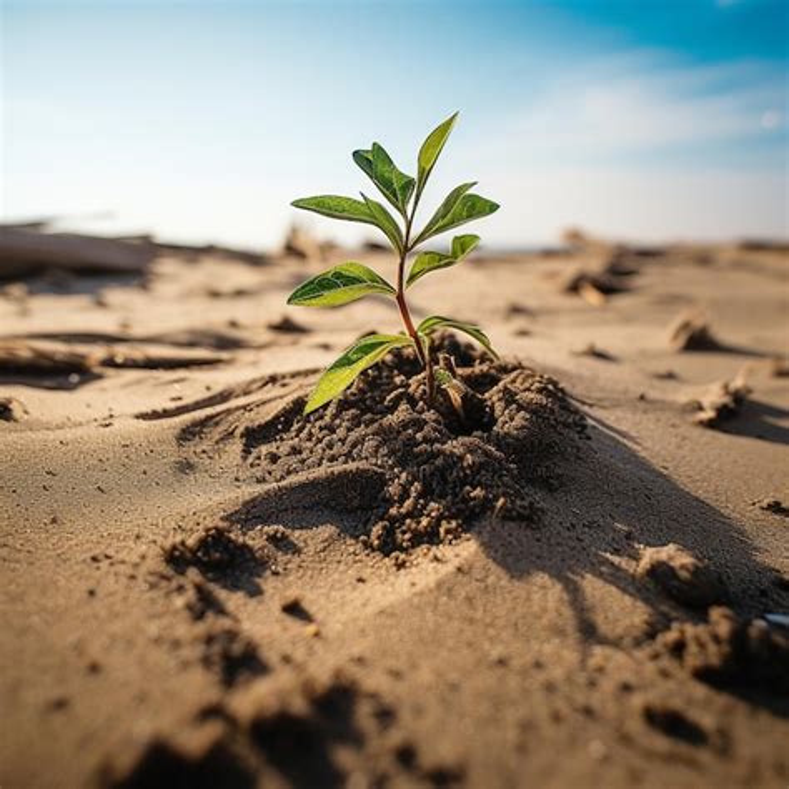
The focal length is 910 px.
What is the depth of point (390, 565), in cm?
37.3
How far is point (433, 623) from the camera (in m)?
0.341
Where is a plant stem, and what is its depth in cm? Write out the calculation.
Pixel: (405, 303)
Opposite edges: (416, 195), (430, 400)
Span in pixels = √((430 - 416)² + (400 - 195)²) = 205 px
Real span ≈ 9.8 cm
Distance from the camera = focal length × real span / span in pixels = 910 × 9.8 / 205 = 43.5 cm
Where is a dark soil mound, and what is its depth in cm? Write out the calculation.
Pixel: (430, 443)
Opposite edges: (247, 453), (583, 433)
Span in pixels = √((583 - 247)² + (453 - 433)²) = 337 px
Real span ≈ 15.8 cm
Distance from the camera = focal length × real span / span in pixels = 910 × 15.8 / 337 = 42.7 cm
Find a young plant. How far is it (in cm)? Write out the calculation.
Pixel: (405, 247)
Opposite edges: (325, 403), (455, 114)
Span in pixels = √((455 - 325)² + (403 - 114)²) = 317 px
Real span ≈ 14.8 cm
Distance from the camera = focal length × real span / span in pixels = 910 × 14.8 / 317 = 42.5 cm
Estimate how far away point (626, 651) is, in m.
0.334
